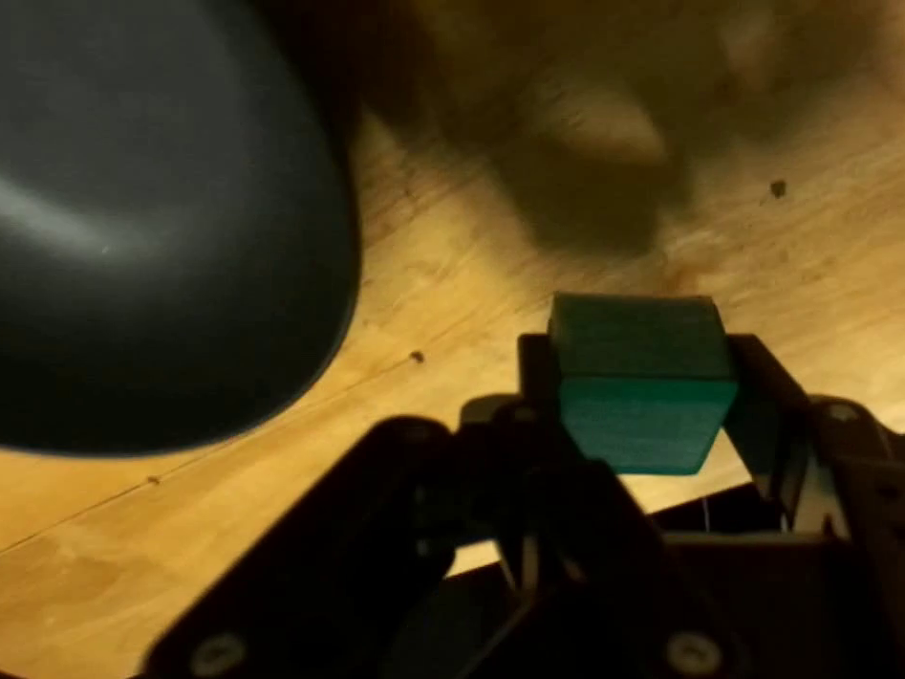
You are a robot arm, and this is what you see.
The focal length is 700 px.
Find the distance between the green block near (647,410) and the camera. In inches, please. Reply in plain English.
The green block near (647,410) lies at roughly 6.0 in from the camera.
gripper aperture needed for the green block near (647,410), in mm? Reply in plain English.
The green block near (647,410) has a width of 39 mm.
